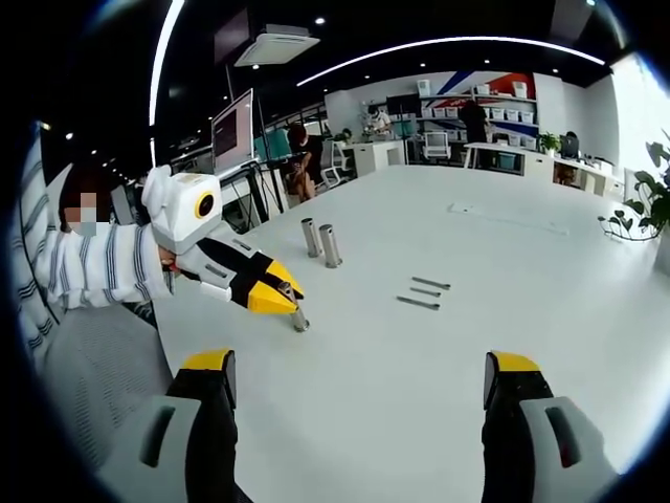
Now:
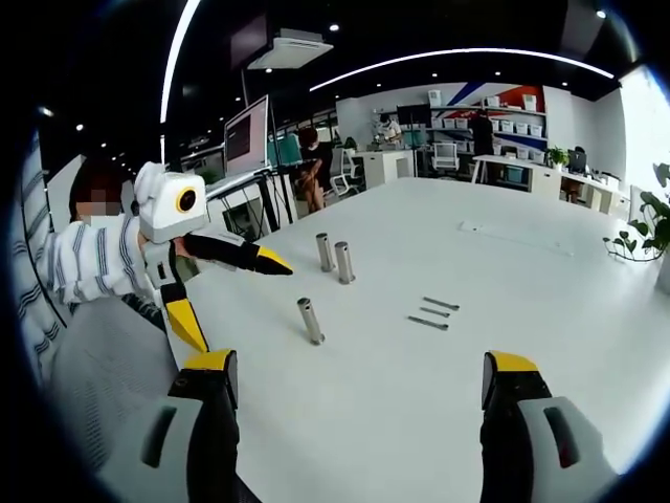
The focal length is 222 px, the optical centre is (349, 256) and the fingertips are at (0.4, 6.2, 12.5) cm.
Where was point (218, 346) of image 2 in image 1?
[205, 338]
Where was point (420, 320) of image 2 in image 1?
[409, 300]
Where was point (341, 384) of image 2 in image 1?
[329, 370]
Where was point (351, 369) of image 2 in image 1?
[338, 354]
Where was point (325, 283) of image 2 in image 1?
[311, 268]
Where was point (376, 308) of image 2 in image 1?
[363, 290]
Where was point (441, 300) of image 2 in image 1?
[431, 279]
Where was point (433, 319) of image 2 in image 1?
[424, 298]
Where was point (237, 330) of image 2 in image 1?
[224, 322]
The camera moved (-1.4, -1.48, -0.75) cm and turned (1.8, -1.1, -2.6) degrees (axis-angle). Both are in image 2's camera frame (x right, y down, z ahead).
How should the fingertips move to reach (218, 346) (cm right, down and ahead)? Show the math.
In image 1: (205, 338)
Lens distortion: too large to triangulate
Depth ~ 24.7 cm
Right of the camera ~ -17.9 cm
Down from the camera ~ 12.3 cm
Offset = (right, down, depth) - fingertips = (-17.9, 12.3, 24.7) - (0.4, 6.2, 12.5) = (-18.3, 6.1, 12.2) cm
Between the fingers? no
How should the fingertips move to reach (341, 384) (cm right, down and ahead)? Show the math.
In image 1: (329, 370)
Lens distortion: too large to triangulate
Depth ~ 19.4 cm
Right of the camera ~ -0.7 cm
Down from the camera ~ 12.6 cm
Offset = (right, down, depth) - fingertips = (-0.7, 12.6, 19.4) - (0.4, 6.2, 12.5) = (-1.1, 6.4, 6.9) cm
Between the fingers? no
